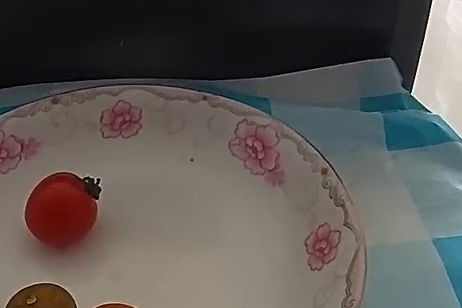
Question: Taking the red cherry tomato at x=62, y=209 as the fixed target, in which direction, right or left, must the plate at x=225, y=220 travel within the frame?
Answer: left

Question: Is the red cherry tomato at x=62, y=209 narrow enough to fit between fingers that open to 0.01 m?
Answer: Nope

